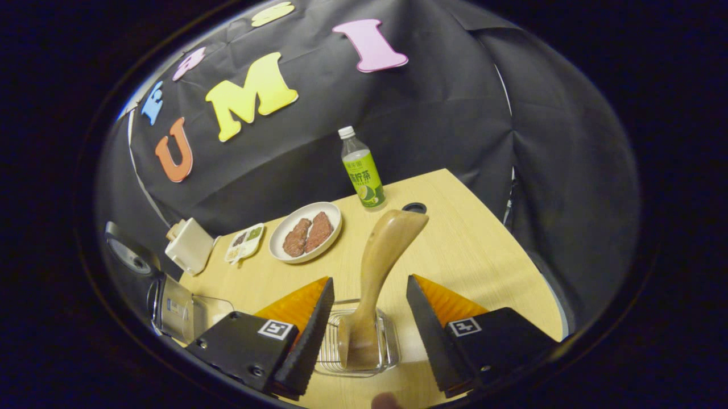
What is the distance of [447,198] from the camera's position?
1.192 ft

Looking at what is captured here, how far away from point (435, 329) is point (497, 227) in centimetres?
26.7

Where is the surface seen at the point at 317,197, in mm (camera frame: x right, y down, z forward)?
(-170, -43, 647)

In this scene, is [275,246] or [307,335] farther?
[275,246]

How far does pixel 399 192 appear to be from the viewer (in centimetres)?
44.4

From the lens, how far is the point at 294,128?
50.4 cm

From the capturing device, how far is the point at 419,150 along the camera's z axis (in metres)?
0.568

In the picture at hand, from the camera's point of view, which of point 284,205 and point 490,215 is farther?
point 284,205

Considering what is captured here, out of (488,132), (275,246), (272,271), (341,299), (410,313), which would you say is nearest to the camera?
(410,313)

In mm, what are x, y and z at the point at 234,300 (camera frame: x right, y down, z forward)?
(-314, 256, 299)

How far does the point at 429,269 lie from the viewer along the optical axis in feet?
0.815

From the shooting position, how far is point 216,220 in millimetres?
654

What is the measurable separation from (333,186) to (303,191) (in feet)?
0.367

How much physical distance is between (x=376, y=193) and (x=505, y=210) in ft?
2.512

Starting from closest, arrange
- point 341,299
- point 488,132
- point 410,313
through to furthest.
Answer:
point 410,313 < point 341,299 < point 488,132

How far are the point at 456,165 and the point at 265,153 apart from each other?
688 millimetres

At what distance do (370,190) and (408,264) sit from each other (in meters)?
0.192

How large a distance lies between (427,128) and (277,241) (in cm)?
59.6

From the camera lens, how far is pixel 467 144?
21.58 inches

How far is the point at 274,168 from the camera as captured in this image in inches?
22.41

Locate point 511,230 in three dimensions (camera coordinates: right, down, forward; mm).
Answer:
(762, 137, 713)

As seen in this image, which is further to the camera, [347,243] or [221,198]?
[221,198]

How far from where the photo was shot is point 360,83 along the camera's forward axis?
432 mm
